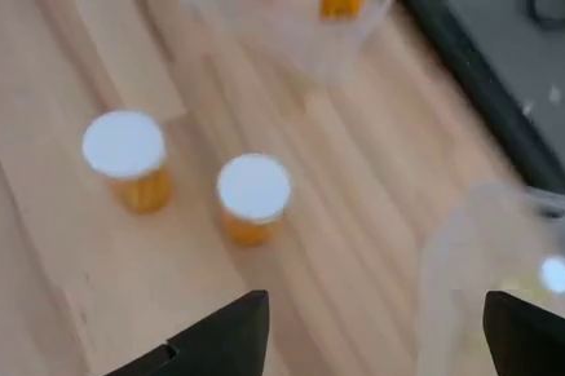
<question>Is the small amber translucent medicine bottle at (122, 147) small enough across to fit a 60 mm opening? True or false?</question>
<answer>true</answer>
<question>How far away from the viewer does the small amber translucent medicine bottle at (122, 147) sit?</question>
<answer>0.245 m</answer>
